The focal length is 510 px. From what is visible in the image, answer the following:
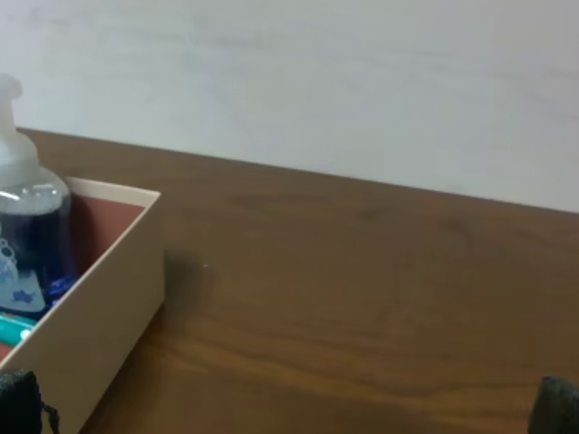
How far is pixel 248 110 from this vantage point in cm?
59.5

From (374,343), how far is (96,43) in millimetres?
467

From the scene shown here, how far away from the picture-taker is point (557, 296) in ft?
1.44

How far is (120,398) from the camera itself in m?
0.30

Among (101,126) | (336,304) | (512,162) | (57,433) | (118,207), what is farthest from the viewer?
(101,126)

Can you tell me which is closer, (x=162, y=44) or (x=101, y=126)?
(x=162, y=44)

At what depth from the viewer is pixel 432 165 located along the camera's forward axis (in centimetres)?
58.7

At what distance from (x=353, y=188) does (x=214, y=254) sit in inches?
8.41

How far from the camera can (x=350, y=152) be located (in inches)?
23.53

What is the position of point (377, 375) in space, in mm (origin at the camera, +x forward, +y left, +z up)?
(338, -58, -106)

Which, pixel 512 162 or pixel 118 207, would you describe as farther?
pixel 512 162

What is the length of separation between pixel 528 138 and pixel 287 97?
0.867 ft

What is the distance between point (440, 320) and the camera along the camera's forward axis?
0.40m

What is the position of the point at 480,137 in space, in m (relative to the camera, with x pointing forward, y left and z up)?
(0.559, -0.208, 0.087)

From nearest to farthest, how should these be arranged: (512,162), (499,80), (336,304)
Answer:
(336,304) < (499,80) < (512,162)

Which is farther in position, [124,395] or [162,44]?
[162,44]

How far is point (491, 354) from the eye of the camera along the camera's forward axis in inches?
14.43

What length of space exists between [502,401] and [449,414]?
4.0 centimetres

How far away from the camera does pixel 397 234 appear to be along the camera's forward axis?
50.9 centimetres

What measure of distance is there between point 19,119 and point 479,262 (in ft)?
1.93

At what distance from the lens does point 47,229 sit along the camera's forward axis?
0.989 feet

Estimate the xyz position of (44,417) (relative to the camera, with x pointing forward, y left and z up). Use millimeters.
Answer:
(235, 116, -95)

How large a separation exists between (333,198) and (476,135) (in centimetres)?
17.0
